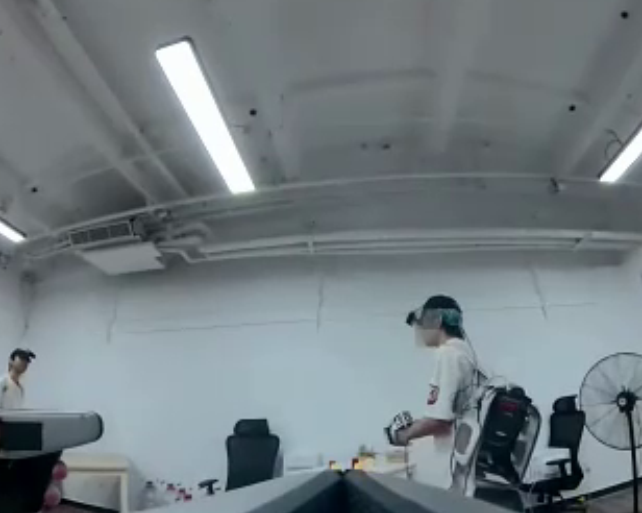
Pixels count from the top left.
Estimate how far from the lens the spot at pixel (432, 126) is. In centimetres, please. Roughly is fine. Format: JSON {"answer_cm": 314}
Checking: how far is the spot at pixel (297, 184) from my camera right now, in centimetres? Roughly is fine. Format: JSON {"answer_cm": 275}
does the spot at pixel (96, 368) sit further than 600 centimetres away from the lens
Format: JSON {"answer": false}
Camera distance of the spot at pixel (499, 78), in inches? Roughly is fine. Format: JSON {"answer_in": 102}
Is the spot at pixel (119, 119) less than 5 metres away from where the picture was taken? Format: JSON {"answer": true}
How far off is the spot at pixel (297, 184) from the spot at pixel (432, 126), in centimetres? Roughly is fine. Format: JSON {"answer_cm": 158}
